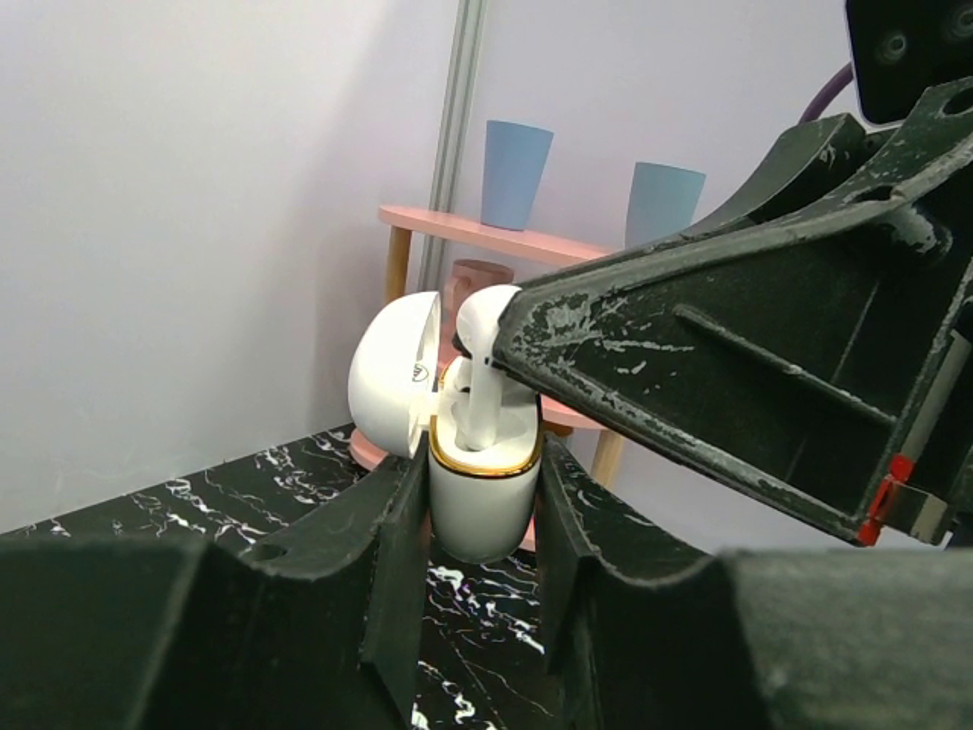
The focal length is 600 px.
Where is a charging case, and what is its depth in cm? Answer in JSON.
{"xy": [481, 490], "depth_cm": 10.9}
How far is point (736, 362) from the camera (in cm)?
11.3
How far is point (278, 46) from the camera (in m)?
0.66
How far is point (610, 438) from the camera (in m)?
0.70
